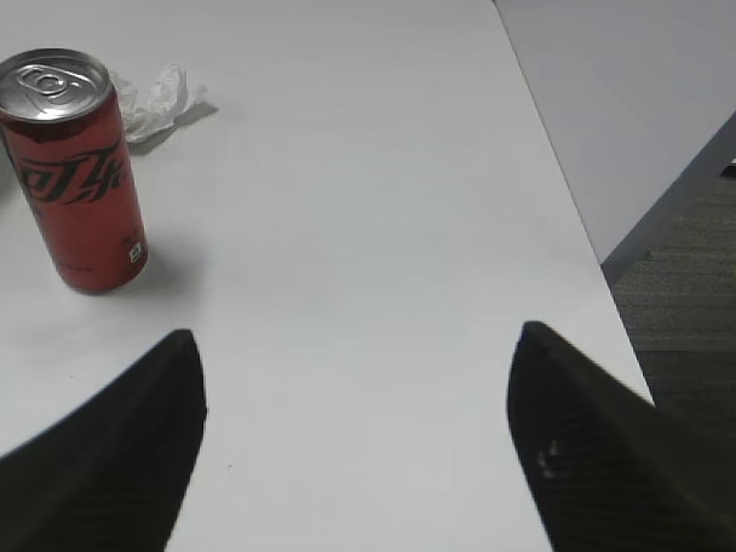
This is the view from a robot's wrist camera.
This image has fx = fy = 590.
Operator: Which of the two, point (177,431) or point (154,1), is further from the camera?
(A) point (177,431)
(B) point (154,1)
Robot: (B)
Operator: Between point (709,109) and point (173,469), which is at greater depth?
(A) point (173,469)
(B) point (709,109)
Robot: (B)
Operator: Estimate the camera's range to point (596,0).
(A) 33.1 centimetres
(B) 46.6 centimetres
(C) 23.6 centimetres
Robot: (B)
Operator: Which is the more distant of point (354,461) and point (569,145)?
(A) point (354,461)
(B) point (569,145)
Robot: (B)
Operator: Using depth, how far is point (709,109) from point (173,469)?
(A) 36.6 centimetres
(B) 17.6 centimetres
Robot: (A)
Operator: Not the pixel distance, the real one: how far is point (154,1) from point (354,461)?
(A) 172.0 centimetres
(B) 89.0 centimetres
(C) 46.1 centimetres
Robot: (C)
